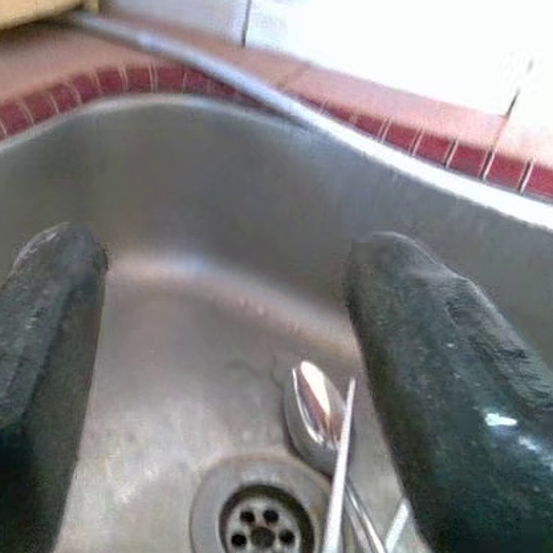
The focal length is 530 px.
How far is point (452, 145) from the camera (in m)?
0.30
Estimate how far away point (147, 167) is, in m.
0.36
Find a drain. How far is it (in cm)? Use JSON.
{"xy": [260, 504], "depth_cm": 28.5}
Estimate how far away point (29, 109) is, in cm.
29.4
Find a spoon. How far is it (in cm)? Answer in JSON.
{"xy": [313, 398], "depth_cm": 32.4}
